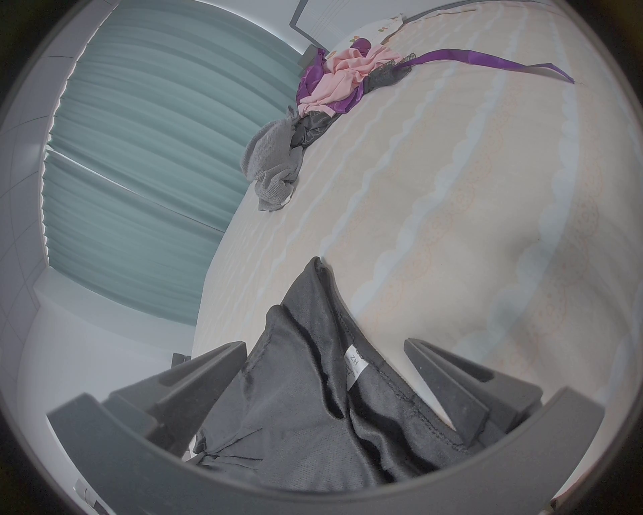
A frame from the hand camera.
Depth estimate for pixel (450,213), please. (in cm) Answer in JSON. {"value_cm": 9.4}
Depth estimate for pixel (337,168), please. (in cm) Answer in JSON. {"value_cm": 22.8}
Depth estimate for pixel (349,235), please. (in cm) Answer in JSON. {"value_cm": 16.2}
Depth estimate for pixel (282,337), please. (in cm) Answer in JSON. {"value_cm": 16.1}
Depth estimate for pixel (296,145), please. (in cm) Answer in JSON. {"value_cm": 38.4}
Depth estimate for pixel (346,310), please. (in cm) Answer in JSON. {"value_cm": 13.4}
What's the camera depth reading for pixel (249,110)? (in cm) Answer in JSON. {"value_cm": 103.7}
